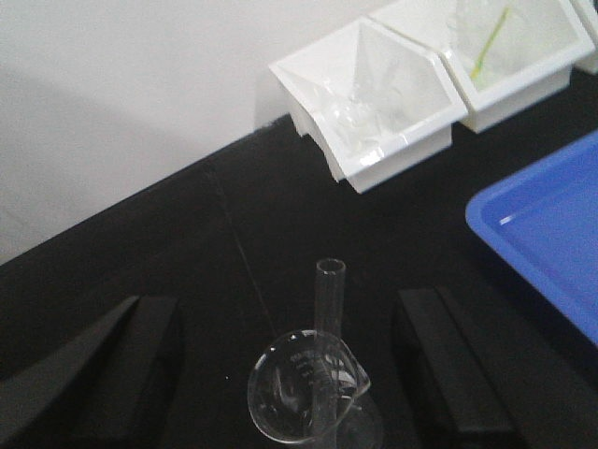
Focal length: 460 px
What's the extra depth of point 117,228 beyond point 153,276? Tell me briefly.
10.7 centimetres more distance.

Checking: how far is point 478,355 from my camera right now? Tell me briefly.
The depth is 8.8 centimetres.

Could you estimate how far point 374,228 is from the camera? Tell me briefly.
It's about 52.4 centimetres away.

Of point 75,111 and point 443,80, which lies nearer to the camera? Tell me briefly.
It's point 443,80.

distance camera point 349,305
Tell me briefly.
Its depth is about 46.4 centimetres.

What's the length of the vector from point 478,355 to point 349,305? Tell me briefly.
Straight line: 38.3 centimetres.

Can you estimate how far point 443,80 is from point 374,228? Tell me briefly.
Roughly 18.2 centimetres.

